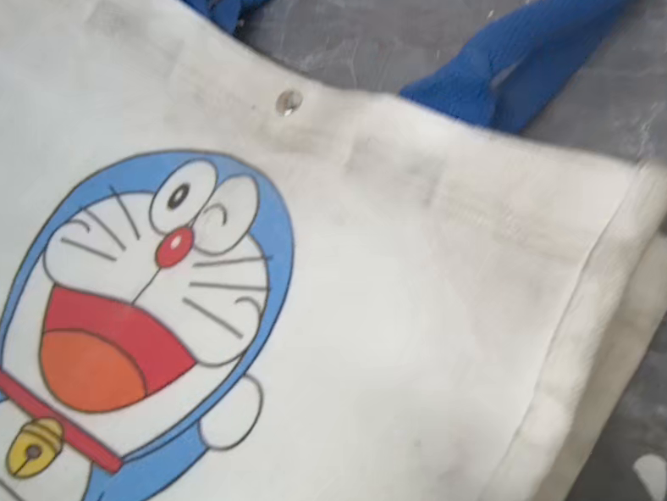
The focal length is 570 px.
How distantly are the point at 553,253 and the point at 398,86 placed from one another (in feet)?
0.337

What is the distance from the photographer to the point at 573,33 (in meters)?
0.205

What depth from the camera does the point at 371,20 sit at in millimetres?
262

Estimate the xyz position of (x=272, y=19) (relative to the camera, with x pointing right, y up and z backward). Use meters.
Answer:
(-0.023, 0.095, -0.285)

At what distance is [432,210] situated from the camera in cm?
18.0

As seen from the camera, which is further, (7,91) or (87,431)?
(7,91)

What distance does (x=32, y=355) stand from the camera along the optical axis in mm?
235

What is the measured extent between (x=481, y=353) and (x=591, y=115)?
95 millimetres

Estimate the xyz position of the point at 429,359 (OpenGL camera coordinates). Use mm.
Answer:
(29, -30, -165)

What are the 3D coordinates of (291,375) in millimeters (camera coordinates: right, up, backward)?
(-11, -36, -184)

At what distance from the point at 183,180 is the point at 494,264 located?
126mm

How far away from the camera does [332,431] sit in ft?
0.563

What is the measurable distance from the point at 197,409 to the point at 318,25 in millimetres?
163

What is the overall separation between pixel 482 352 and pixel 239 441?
79 millimetres

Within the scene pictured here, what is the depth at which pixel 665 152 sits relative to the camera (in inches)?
7.01

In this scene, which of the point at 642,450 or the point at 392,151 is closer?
the point at 642,450

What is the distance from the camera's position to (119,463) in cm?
20.2

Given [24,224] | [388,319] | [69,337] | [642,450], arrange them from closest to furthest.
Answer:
[642,450], [388,319], [69,337], [24,224]

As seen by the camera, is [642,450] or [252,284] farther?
[252,284]

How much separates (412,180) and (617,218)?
0.216 feet

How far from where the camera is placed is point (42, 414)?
22.3 cm

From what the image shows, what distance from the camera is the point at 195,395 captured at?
0.199m

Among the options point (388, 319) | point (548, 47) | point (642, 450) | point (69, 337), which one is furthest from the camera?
point (69, 337)
